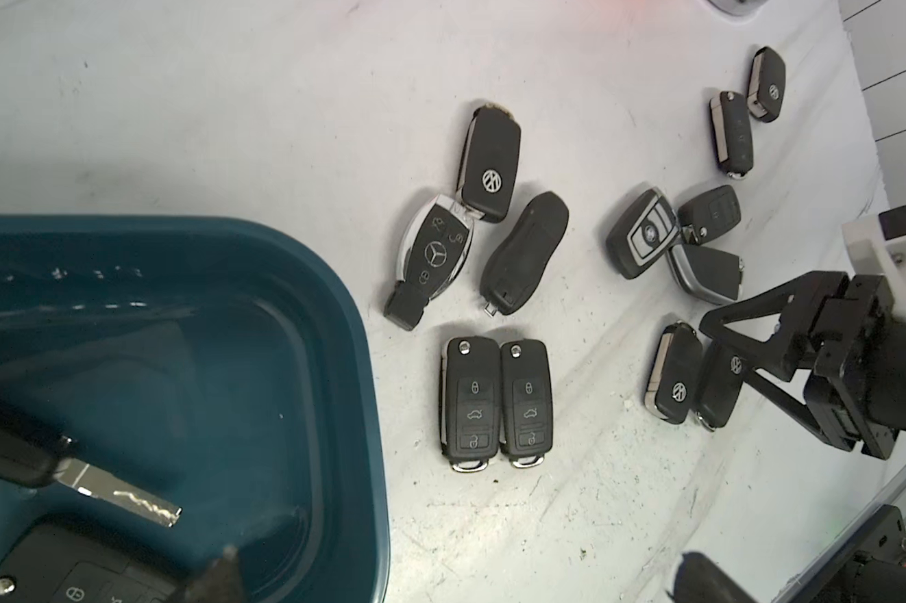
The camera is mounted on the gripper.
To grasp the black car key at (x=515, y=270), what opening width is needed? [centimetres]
3.0 centimetres
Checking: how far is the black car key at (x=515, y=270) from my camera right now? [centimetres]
26.4 centimetres
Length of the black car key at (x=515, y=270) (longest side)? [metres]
0.081 metres
